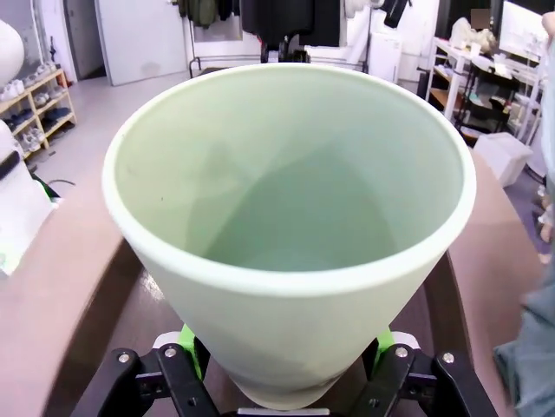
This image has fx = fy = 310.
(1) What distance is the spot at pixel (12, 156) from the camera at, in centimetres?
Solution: 36 cm
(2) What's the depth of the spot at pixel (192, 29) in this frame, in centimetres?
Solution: 318 cm
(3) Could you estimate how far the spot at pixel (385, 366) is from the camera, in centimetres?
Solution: 9 cm
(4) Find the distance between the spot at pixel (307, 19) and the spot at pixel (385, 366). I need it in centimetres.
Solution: 23 cm
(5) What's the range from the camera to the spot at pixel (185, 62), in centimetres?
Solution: 353 cm
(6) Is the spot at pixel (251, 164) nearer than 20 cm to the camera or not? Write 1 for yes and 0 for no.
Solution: 1
